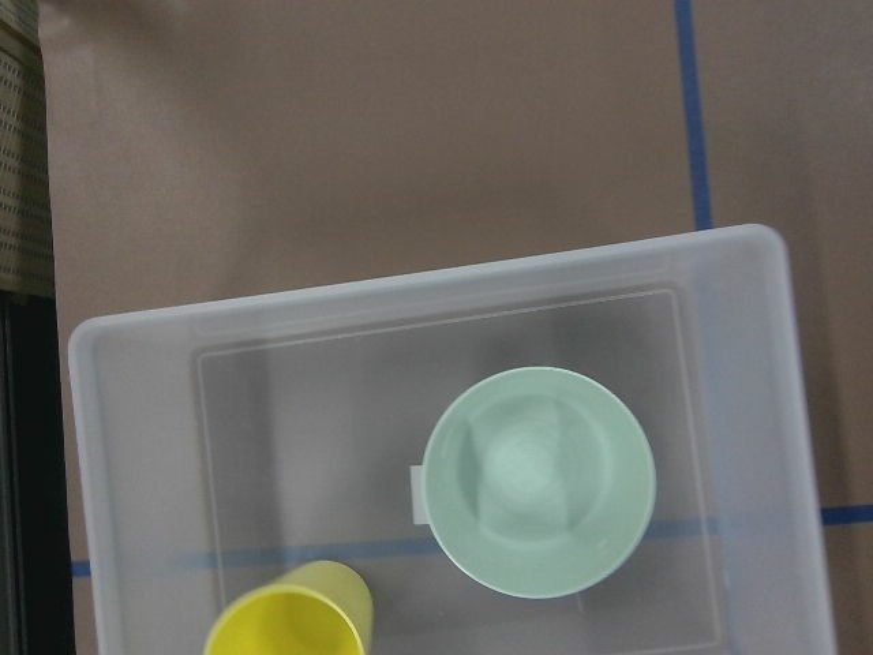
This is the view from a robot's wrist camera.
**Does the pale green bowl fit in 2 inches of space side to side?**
no

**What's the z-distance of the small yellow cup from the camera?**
14.4 inches

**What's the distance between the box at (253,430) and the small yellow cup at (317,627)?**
4.7 inches

